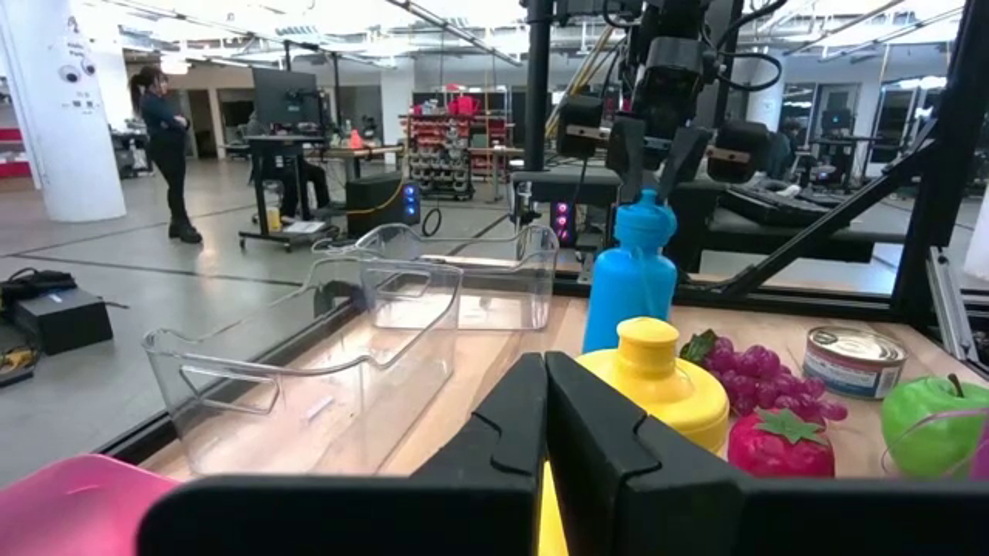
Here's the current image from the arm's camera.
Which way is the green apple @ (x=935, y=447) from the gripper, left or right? right
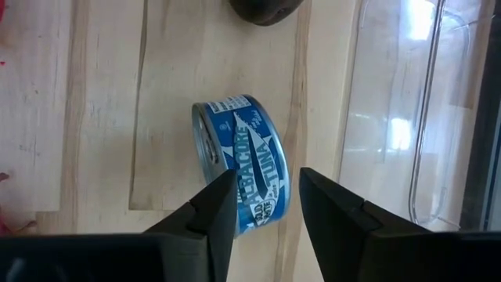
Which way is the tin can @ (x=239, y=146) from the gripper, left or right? left
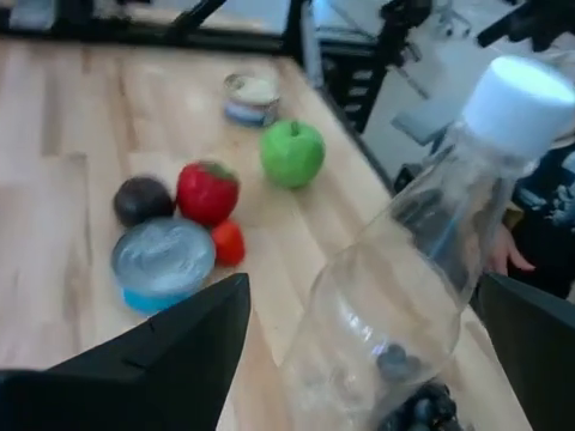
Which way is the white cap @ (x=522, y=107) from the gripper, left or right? right
